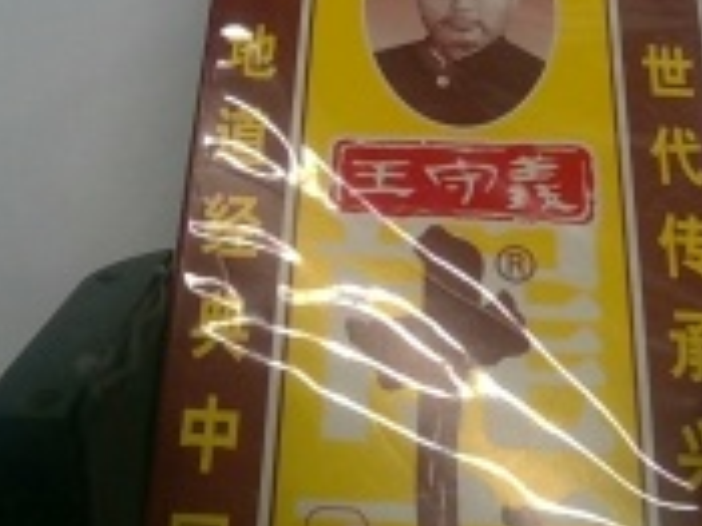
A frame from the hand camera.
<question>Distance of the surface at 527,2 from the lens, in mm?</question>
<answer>Depth: 92 mm.</answer>
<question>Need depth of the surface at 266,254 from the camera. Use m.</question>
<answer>Looks like 0.08 m.</answer>
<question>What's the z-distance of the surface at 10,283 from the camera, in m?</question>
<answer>Somewhere near 0.13 m.</answer>
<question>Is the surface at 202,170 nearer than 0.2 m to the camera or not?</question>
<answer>yes</answer>
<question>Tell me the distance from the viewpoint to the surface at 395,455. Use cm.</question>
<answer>8 cm.</answer>
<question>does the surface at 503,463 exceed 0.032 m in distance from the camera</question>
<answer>yes</answer>
